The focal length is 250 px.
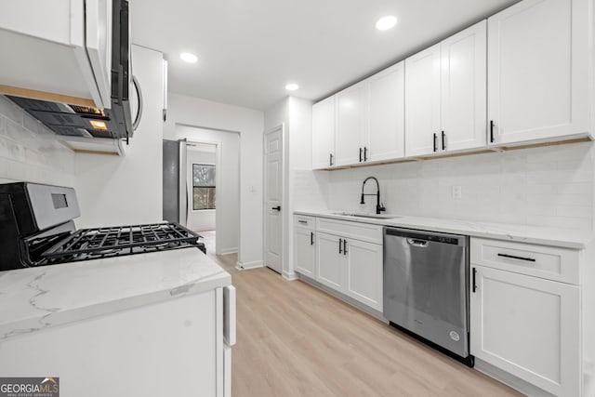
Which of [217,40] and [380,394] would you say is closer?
[380,394]

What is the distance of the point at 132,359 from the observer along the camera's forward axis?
61 cm

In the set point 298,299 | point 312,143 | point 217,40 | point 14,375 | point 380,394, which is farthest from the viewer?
point 312,143

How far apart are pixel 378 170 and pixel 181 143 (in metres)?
2.19

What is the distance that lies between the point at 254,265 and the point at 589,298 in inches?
137

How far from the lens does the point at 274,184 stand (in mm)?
3779

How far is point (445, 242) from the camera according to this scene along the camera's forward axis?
5.70 ft

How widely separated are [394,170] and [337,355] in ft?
6.31

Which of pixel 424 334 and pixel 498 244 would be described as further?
pixel 424 334

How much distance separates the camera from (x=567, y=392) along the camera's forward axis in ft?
4.17

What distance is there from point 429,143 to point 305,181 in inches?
68.1

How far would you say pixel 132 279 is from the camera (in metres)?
0.70

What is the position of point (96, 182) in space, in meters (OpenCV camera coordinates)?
(-1.57, -0.12, 1.95)

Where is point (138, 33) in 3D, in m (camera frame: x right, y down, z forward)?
(-1.32, -1.37, 2.07)

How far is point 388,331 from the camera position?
2.11m

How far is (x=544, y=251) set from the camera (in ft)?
4.42

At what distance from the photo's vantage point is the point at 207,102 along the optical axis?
359 cm

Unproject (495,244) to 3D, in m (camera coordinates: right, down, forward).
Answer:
(1.22, 0.29, 1.53)

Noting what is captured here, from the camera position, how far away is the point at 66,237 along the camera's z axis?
1.16 m

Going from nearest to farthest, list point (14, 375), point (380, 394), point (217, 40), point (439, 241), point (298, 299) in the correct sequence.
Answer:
point (14, 375)
point (380, 394)
point (439, 241)
point (217, 40)
point (298, 299)

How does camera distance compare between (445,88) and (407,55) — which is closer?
(445,88)

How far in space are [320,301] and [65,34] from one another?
8.99 feet

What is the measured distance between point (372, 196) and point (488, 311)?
170cm
